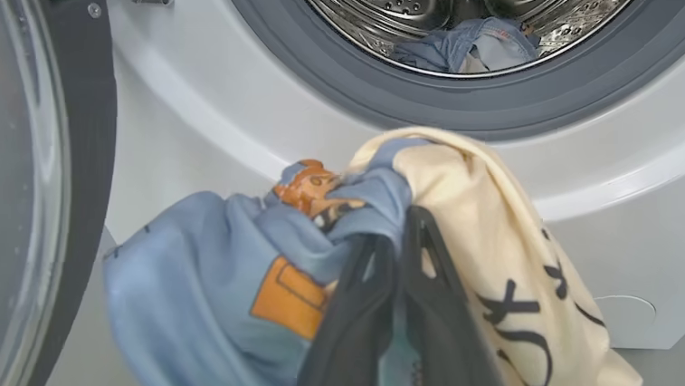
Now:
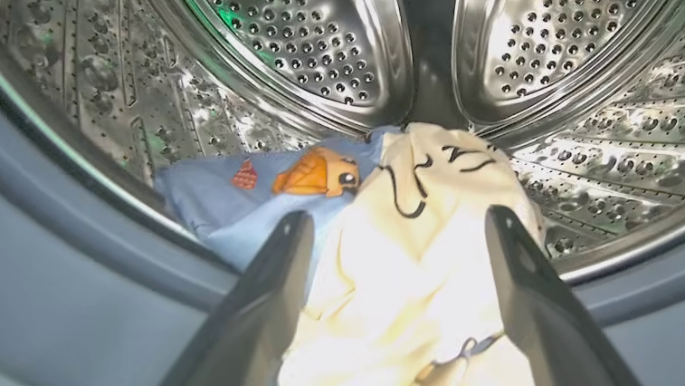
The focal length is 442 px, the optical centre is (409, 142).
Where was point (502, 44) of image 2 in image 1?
out of view
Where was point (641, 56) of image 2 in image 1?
out of view
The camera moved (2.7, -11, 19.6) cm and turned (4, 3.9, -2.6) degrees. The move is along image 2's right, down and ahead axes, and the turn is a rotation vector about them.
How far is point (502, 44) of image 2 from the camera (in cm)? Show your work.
Match in image 1: out of view, so can't triangulate
Depth ≈ 42.2 cm
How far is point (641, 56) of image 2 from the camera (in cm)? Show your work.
Match in image 1: out of view, so can't triangulate
Depth ≈ 38.4 cm
